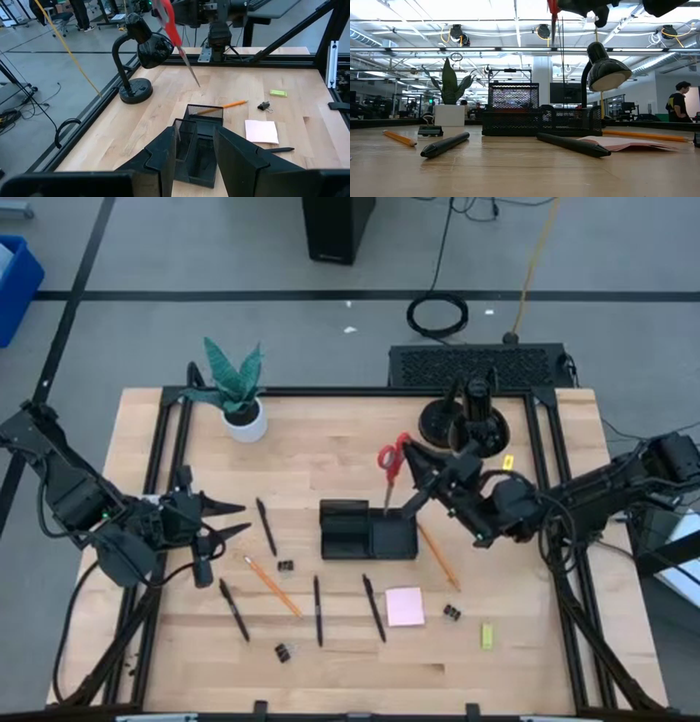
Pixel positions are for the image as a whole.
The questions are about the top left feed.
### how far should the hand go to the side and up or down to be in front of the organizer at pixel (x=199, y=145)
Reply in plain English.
Shift it 4.9 centimetres to the right and 20.6 centimetres down.

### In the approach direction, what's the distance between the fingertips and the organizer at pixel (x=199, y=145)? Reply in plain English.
About 28.9 centimetres, forward only.

